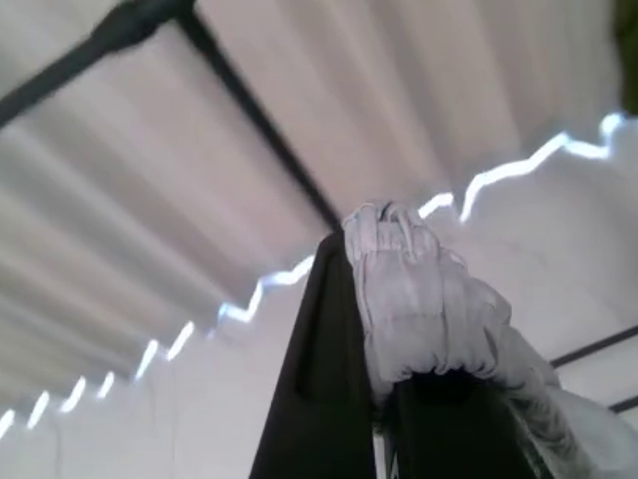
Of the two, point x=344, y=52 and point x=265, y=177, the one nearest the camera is point x=344, y=52.
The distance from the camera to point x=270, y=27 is 1.19 metres.
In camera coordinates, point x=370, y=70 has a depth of 1.32 metres.
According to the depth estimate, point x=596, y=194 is 1.43 metres from the camera.
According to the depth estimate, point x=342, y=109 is 1.38 metres from the camera.
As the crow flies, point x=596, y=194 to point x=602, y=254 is 0.20 metres.
